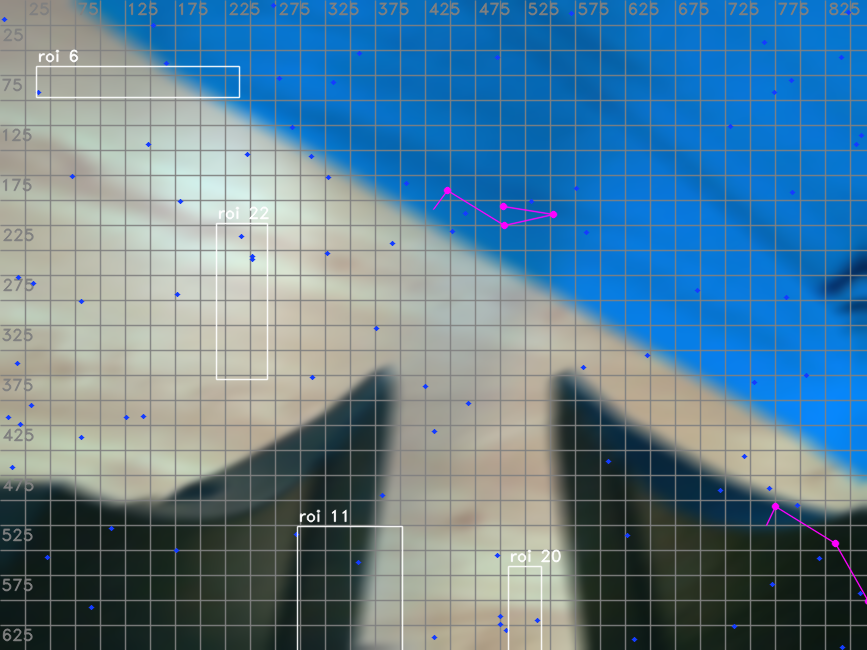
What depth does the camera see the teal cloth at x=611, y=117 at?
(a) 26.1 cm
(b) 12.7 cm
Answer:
a
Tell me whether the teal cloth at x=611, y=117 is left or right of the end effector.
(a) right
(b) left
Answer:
a
